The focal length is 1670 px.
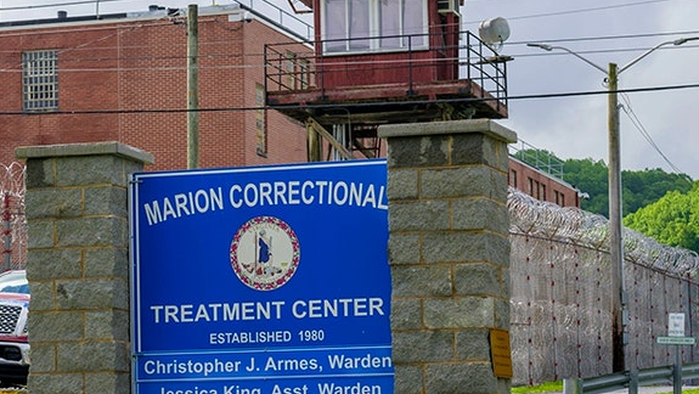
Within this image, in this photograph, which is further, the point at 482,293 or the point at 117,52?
the point at 117,52

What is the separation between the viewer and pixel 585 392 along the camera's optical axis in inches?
1178

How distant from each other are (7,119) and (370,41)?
16.3m

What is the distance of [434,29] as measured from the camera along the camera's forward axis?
36435mm

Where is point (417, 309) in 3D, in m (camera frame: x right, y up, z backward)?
(0.48, -0.80, -11.87)

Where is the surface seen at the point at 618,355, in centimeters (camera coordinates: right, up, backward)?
(547, -324, -3449)

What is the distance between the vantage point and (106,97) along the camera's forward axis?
1884 inches

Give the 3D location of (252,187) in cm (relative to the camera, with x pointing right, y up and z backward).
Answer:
(-73, 7, -1254)

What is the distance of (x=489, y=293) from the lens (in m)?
11.8

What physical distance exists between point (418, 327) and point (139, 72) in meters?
36.4

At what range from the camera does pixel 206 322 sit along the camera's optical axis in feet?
41.0

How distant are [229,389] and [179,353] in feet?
1.55

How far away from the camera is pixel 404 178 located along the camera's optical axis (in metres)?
12.0

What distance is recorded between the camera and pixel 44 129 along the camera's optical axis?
159 ft

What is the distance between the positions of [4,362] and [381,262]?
12300mm

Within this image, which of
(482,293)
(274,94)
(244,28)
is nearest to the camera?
(482,293)

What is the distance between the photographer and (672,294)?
52.6 m

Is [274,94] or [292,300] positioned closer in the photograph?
[292,300]

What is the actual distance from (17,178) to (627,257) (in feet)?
55.5

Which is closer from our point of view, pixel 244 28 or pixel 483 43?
pixel 483 43

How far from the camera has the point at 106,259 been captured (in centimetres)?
1232

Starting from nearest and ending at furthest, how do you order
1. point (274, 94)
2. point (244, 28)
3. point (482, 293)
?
point (482, 293)
point (274, 94)
point (244, 28)

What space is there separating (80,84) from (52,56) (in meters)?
1.35
